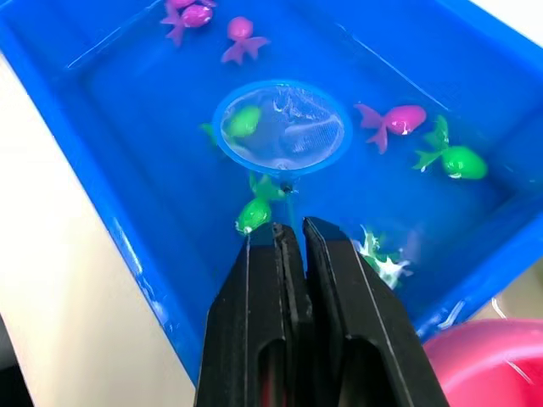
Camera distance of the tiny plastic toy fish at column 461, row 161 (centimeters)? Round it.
18 centimeters

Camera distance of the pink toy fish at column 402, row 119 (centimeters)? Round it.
19 centimeters

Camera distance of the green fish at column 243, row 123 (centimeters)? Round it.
18 centimeters

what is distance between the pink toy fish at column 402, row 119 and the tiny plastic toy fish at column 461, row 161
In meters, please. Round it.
0.04 meters

